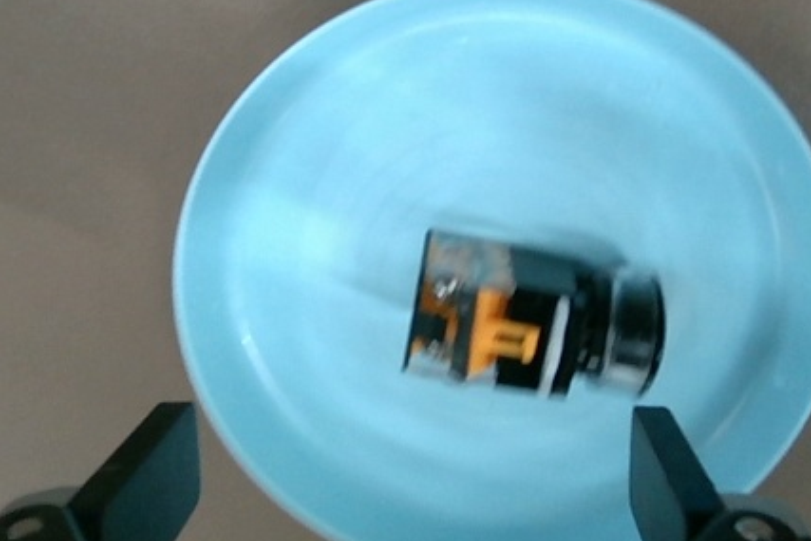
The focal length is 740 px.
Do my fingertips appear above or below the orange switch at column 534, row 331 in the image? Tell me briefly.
The fingertips appear below the orange switch at column 534, row 331 in the image.
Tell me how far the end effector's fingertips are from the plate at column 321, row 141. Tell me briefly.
87 mm away.
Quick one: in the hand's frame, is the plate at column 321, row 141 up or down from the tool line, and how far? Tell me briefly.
Go 66 mm up.
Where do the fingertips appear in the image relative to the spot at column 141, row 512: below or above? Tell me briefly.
In the image, the fingertips are above the spot at column 141, row 512.
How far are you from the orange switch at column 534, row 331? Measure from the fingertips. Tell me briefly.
It's 44 mm.
